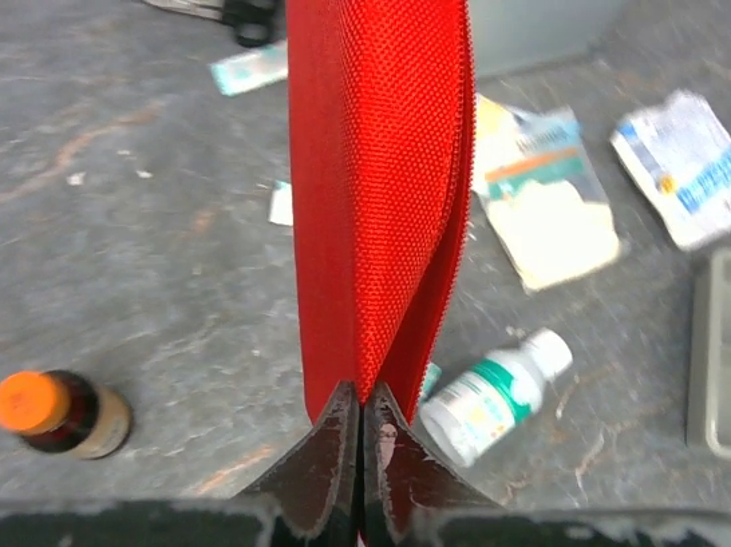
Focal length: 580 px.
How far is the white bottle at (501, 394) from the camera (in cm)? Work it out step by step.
True span ≈ 4.2 cm
Opposite edges: (476, 364), (521, 418)
Apparent span = √((521 − 476)² + (418 − 364)²) = 70 px
Distance from the camera = focal length × true span ÷ apparent span = 580 × 4.2 ÷ 70 = 34.8 cm
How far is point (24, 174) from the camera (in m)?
0.409
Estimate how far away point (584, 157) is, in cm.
43.8
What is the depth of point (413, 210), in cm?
12.8
